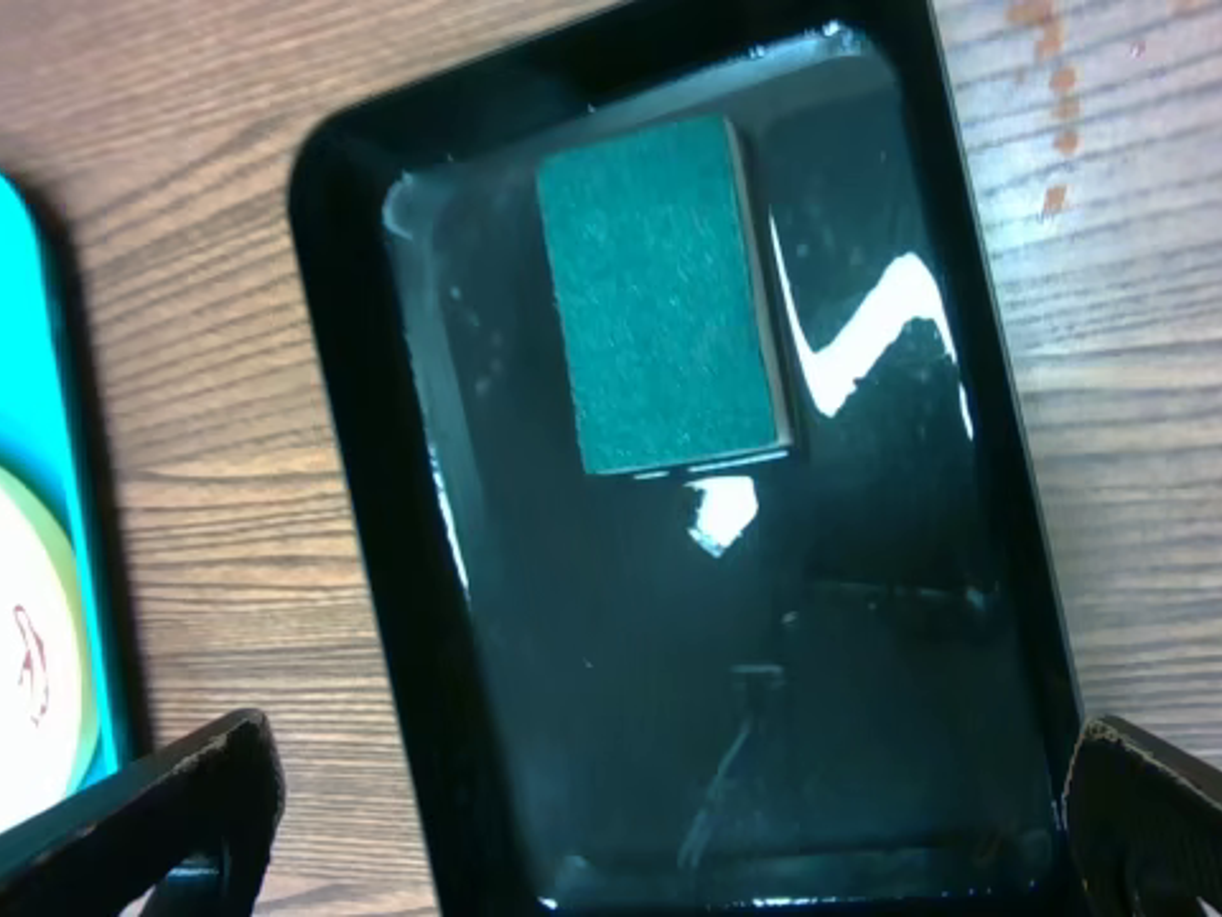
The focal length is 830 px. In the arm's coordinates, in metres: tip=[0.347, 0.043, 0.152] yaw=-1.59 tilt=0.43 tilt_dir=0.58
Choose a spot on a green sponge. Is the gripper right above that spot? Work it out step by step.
Green sponge: pixel (645, 215)
Spot straight below the gripper: (805, 532)
Gap right in the image: about -0.042 m
Gap up in the image: about 0.089 m
Image right, in the arm's axes = (cos(yaw), sin(yaw)) = (cos(-1.59), sin(-1.59)) = (-0.019, -1.000)
Image up, in the arm's axes = (-sin(yaw), cos(yaw)) = (1.000, -0.019)
Move = gap right * image right + gap up * image up = -0.042 * (-0.019, -1.000) + 0.089 * (1.000, -0.019) = (0.090, 0.040) m
Target = tip + move = (0.347, 0.043) + (0.090, 0.040) = (0.437, 0.083) m
Length of the move = sqrt(0.090^2 + 0.040^2) = 0.098 m
Lined up (within 0.02 m)? 0.098 >= 0.02, so no
